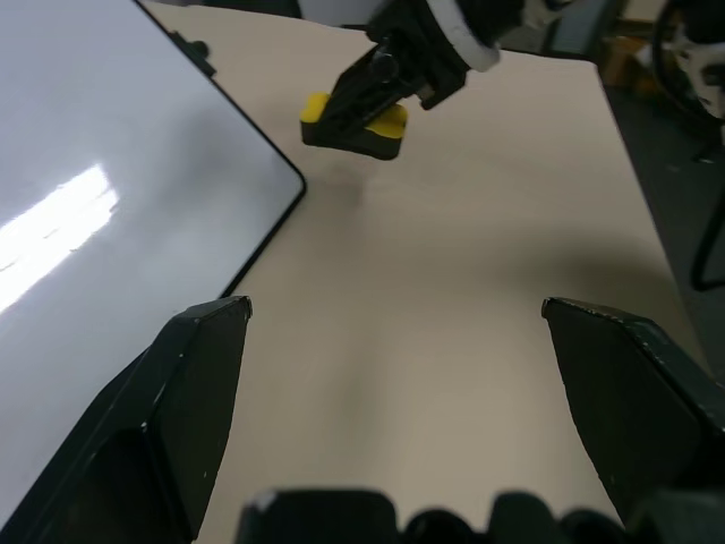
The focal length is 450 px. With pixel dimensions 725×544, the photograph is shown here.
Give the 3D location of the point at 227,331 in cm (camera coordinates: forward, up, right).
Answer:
(8.7, -1.1, -2.6)

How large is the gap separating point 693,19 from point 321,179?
22.2 cm

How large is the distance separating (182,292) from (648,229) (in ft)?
0.992

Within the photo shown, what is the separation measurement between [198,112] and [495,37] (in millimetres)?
176

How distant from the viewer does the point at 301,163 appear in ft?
1.045

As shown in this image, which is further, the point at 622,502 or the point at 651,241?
the point at 651,241

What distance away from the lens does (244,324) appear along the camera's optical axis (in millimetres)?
101

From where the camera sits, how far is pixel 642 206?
32.4 centimetres

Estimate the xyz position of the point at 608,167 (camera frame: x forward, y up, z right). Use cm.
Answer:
(35.7, 8.8, 19.8)

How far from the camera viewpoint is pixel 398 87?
9.23 inches

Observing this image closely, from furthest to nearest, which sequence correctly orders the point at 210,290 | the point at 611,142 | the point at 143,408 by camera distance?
the point at 611,142, the point at 210,290, the point at 143,408

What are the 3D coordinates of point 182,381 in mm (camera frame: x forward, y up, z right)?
(66, -15, -26)

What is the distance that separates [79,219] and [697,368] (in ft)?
0.753

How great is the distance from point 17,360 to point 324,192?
0.190m

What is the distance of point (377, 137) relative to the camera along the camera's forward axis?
0.263 meters

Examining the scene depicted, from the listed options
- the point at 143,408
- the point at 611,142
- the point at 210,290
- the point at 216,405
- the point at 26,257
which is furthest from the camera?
the point at 611,142

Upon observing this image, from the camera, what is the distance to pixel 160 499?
0.064 metres

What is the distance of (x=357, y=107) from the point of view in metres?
0.248

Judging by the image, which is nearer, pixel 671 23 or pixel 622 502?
pixel 622 502

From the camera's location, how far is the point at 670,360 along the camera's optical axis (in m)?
0.067

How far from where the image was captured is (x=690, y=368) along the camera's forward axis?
0.066m

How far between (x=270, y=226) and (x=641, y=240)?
0.244 m

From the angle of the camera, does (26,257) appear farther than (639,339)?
Yes
